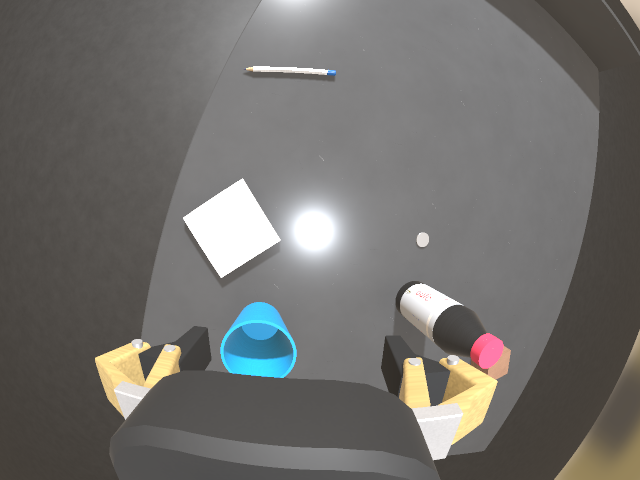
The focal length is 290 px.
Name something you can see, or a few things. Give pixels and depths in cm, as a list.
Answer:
- cup (259, 343): 33.9 cm
- pencil (292, 70): 30.7 cm
- tile (231, 228): 31.7 cm
- coin (422, 239): 36.7 cm
- bottle (448, 324): 25.8 cm

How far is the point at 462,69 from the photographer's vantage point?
13.70 inches

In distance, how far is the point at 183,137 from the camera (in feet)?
3.415

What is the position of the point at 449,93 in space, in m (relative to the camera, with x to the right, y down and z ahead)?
(0.181, -0.205, 0.349)

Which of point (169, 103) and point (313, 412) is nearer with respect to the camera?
point (313, 412)

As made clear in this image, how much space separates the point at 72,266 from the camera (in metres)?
1.011

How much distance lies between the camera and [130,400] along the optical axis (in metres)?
0.065

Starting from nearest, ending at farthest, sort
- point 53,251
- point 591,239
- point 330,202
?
1. point 330,202
2. point 53,251
3. point 591,239

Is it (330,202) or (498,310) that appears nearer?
(330,202)

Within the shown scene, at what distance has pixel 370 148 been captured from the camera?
1.120 ft

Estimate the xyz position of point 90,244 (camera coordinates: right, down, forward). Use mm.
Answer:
(-1009, 20, 1019)

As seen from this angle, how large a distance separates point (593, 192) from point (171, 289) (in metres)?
2.533

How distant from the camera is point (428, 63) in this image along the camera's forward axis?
33.9 centimetres

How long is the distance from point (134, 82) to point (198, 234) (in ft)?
3.753

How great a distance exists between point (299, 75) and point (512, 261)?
418 millimetres

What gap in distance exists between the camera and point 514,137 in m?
0.377

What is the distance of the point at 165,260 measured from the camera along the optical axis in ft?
1.042

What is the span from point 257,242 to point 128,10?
1.495 meters
